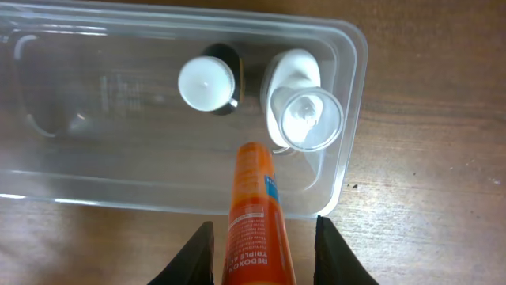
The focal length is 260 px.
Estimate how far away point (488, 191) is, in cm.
28.5
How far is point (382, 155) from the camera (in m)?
0.28
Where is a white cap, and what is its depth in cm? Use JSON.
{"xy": [206, 83], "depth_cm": 14.1}
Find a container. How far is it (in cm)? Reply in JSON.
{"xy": [107, 143], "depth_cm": 27.8}
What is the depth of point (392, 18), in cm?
23.4
